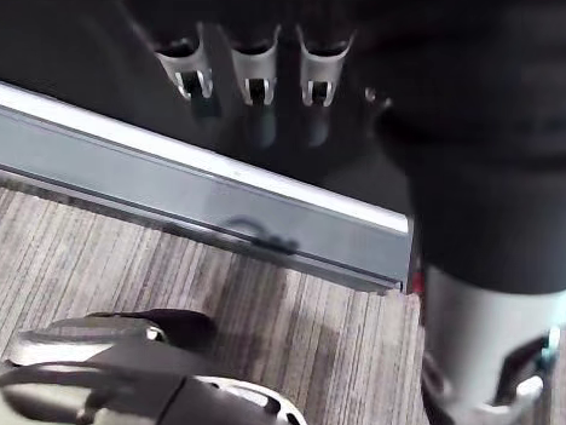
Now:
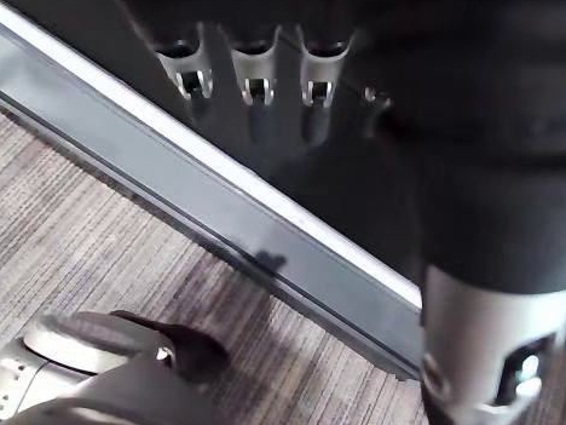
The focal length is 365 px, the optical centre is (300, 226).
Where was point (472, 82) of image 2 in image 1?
on the gripper
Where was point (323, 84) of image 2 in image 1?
on the gripper
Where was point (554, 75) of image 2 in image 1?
on the gripper
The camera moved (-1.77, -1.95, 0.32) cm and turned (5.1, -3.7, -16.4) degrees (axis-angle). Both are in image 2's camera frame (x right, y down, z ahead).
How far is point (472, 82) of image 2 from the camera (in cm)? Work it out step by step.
In image 1: it moves with the camera, so can't triangulate
Depth by eye ≈ 5.1 cm
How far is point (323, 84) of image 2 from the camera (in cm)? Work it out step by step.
In image 1: it moves with the camera, so can't triangulate
Depth by eye ≈ 15.4 cm
